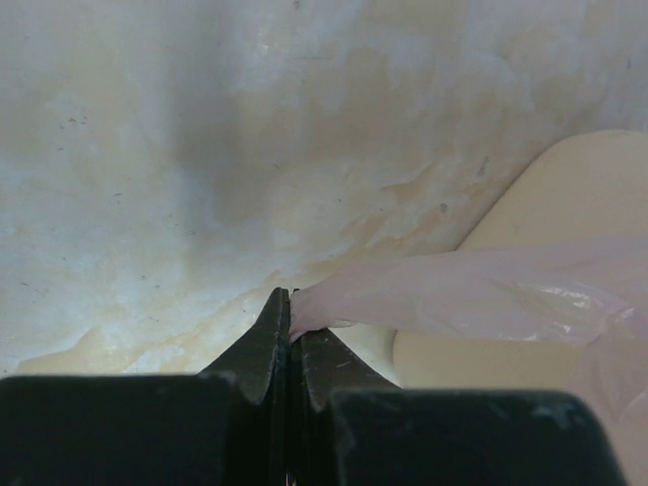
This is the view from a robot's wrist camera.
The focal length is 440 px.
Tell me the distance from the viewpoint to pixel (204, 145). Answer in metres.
0.137 metres

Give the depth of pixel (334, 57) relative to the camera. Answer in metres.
0.145 metres

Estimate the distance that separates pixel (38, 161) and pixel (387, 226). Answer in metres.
0.136 metres

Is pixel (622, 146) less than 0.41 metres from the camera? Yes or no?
yes

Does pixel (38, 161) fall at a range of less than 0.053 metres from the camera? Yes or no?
no

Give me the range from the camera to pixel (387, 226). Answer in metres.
0.198 metres

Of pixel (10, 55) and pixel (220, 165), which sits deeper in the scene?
pixel (220, 165)

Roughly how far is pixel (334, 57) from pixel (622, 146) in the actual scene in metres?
0.146 metres

